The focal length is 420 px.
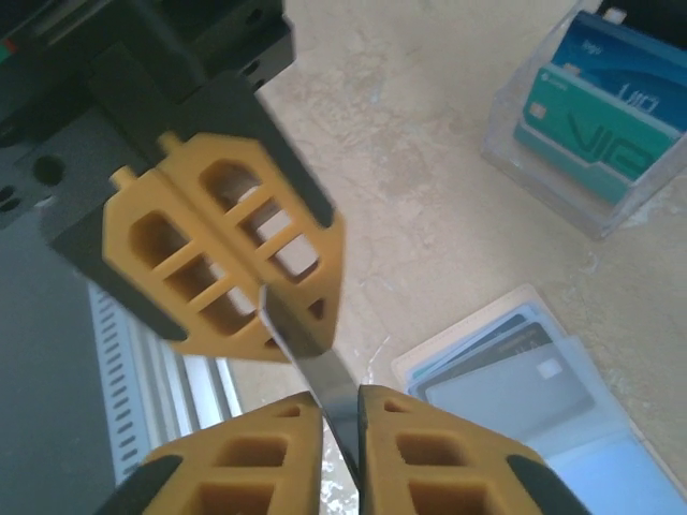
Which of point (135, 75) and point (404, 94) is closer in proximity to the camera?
point (135, 75)

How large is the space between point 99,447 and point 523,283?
37.0 centimetres

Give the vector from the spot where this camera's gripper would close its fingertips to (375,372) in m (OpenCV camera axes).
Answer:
(0.023, 0.048, 0.198)

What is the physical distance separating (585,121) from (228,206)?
0.241 m

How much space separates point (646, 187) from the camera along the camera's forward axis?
241mm

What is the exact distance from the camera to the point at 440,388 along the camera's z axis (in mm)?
265

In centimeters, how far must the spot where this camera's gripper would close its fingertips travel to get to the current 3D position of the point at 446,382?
19.0

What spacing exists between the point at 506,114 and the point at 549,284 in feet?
0.444

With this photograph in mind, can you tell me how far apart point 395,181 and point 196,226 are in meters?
0.262

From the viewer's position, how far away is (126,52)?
7.9cm

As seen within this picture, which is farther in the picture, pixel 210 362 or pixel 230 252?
pixel 210 362

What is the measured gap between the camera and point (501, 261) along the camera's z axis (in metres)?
0.284

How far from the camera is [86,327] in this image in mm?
417

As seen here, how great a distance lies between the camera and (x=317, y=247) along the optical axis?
0.328 feet

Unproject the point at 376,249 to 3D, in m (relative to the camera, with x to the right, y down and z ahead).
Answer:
(0.027, -0.004, 0.323)

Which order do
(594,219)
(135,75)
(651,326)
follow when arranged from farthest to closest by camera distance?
(594,219)
(651,326)
(135,75)

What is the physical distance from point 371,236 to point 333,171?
0.074 meters

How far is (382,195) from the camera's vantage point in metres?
0.336

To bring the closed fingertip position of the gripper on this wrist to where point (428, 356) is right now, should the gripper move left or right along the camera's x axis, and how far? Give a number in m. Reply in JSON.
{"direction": "right", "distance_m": 0.058}

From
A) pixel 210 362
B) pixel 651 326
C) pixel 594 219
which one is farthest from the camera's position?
pixel 210 362

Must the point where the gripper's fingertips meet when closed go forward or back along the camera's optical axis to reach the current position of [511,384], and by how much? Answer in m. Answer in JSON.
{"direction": "forward", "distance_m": 0.158}

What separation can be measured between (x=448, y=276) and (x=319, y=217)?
21.3 centimetres

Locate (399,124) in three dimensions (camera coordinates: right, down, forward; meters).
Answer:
(0.049, -0.108, 0.352)

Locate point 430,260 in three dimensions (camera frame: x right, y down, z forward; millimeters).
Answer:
(64, 4, 303)

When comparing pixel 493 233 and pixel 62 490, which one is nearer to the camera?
pixel 493 233

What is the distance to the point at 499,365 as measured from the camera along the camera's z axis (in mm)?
258

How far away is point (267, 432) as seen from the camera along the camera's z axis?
0.072 m
